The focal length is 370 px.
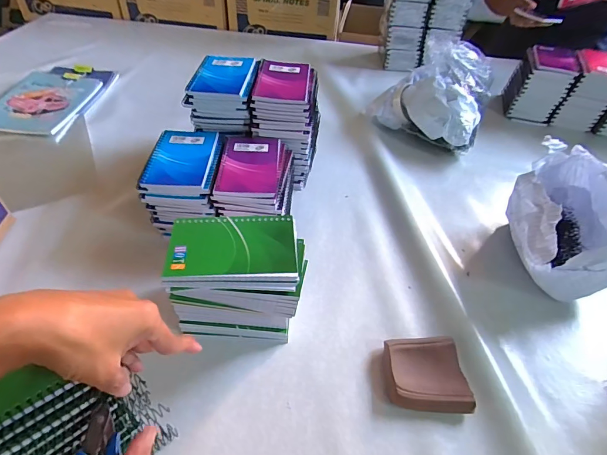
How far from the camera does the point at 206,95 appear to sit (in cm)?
55.6

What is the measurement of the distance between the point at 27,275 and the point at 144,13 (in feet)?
3.498

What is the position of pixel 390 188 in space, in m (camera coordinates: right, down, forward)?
(0.158, -0.071, 0.674)

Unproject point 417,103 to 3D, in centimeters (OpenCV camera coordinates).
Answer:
(23.0, -25.0, 74.2)

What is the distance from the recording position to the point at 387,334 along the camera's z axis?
18.87 inches

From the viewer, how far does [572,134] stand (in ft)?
2.917

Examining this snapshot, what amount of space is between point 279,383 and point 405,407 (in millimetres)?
143

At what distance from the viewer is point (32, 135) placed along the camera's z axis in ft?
2.387

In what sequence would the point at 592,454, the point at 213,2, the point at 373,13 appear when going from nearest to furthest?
the point at 592,454, the point at 213,2, the point at 373,13

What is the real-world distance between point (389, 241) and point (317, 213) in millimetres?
130

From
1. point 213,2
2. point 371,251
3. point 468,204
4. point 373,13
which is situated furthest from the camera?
point 373,13

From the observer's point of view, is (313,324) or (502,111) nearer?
(313,324)

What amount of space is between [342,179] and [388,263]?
0.695ft

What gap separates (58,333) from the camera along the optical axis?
21.3cm

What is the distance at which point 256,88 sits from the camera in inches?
21.81

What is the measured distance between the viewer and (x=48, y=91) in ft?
2.677

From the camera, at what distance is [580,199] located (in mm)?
593

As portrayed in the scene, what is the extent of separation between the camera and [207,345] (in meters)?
0.445

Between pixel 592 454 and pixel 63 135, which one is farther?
pixel 63 135

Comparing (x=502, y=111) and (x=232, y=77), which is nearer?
(x=232, y=77)

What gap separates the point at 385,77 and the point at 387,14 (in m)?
0.160

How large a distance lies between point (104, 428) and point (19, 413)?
5.6cm

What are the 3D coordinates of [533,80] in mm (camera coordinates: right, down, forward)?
(510, -325, 816)
